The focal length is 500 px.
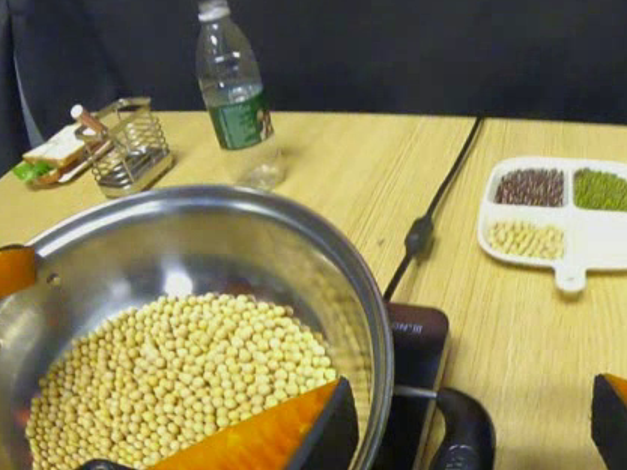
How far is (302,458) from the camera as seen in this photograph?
0.364ft

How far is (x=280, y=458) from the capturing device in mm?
112

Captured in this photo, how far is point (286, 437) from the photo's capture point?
123 mm

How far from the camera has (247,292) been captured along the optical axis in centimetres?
31.1

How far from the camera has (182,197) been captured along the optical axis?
307mm
